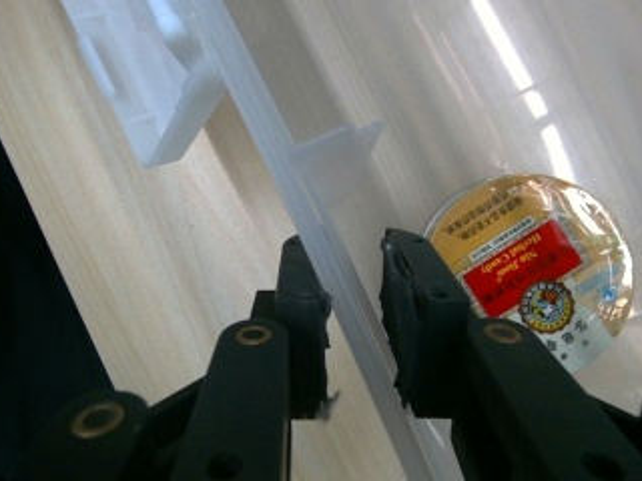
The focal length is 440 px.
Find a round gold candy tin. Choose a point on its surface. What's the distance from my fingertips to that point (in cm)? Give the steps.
Where the fingertips would meet: at (348, 265), depth ≈ 11.2 cm
Round gold candy tin: at (526, 237), depth ≈ 14.4 cm
Ahead = object depth − fingertip depth = 14.4 − 11.2 = 3.2 cm
Right of the fingertips ≈ 6.1 cm
Down from the fingertips ≈ -0.7 cm
Total distance = √(ahead² + right² + down²) = √(3.2² + 6.1² + (-0.7)²) = 6.9 cm
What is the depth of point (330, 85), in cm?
17.5
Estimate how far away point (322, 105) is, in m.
0.175
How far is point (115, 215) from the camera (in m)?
0.179
